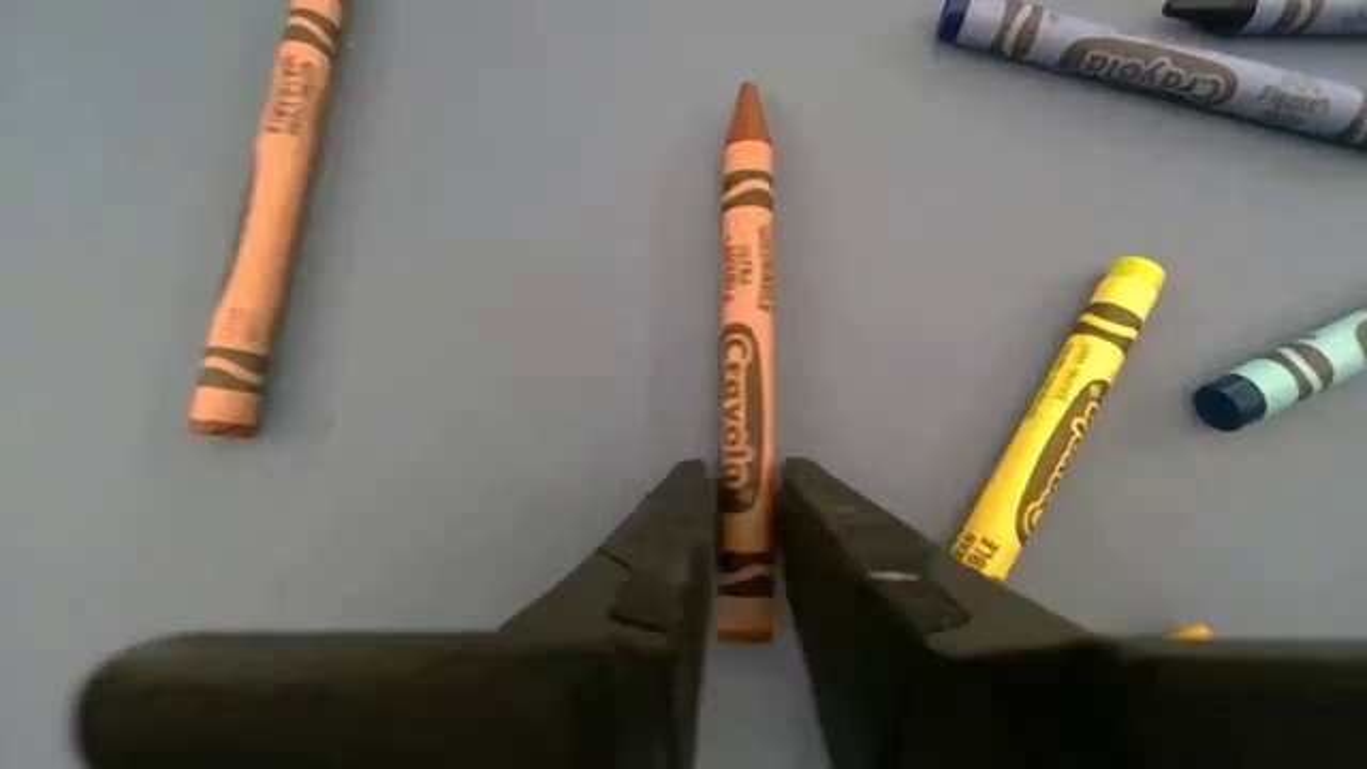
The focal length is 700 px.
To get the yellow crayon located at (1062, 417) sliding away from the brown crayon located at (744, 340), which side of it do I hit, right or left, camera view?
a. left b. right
a.
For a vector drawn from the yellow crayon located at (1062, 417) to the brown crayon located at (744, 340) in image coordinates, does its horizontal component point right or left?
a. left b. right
a.
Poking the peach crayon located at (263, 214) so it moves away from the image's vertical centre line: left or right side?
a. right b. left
a.
